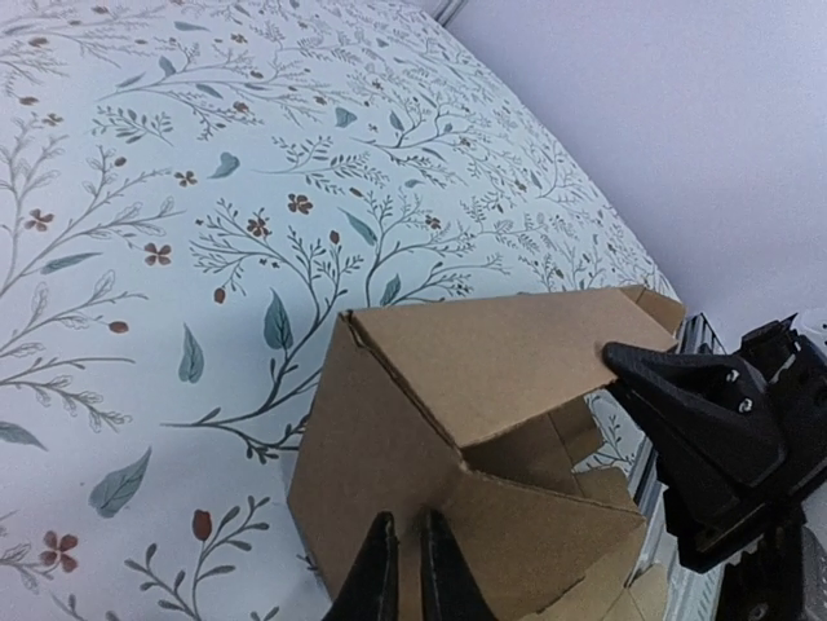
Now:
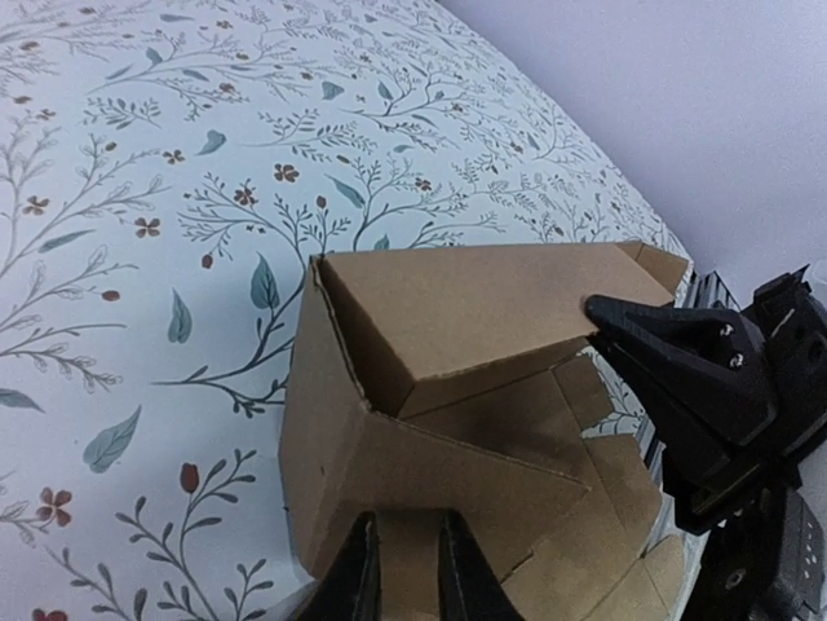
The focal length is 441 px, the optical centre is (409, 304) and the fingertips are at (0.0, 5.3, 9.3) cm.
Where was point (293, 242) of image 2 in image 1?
[307, 279]
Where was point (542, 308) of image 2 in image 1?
[563, 359]
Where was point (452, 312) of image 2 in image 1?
[483, 370]
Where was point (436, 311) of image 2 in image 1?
[468, 369]
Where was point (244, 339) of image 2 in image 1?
[258, 381]
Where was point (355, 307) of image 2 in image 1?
[391, 369]
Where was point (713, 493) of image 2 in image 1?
[718, 532]
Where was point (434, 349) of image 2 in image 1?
[472, 412]
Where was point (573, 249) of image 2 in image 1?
[582, 295]
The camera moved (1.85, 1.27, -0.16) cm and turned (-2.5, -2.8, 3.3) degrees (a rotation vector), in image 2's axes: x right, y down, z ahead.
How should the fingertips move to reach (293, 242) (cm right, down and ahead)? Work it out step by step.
Match in image 1: (307, 279)
Lens distortion: small
With the camera's turn undone = (307, 279) rotated by (2.5, 2.8, -3.3) degrees = (327, 265)
Shift in x = 327 − 293 = 34 px
Pixels from centre = 327 − 409 = -82 px
Depth = (focal length × move right − pixels from centre × move ahead) / shift = (441 × 1.85 − (-82) × (-0.16)) / 34 = (815.85 − 13.12) / 34 = 802.73 / 34 = 23.6 cm
Right of the camera ≈ -6.4 cm
Down from the camera ≈ -3.4 cm
From the fingertips = (right, down, depth) − fingertips = (-6.4, -3.4, 23.6) − (0.0, 5.3, 9.3) = (-6.4, -8.7, 14.3) cm
Is that point where the fingertips would close? no
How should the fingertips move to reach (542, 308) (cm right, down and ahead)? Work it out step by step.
Match in image 1: (563, 359)
Lens distortion: too large to triangulate
Depth by eye ≈ 14.3 cm
Right of the camera = (x − centre x) × depth / focal length = (542 − 409) × 14.3 / 441 = 4.3 cm
Down from the camera = (y − centre y) × depth / focal length = (308 − 304) × 14.3 / 441 = 0.1 cm
From the fingertips = (right, down, depth) − fingertips = (4.3, 0.1, 14.3) − (0.0, 5.3, 9.3) = (4.3, -5.2, 5.0) cm
Is that point where the fingertips would close? no
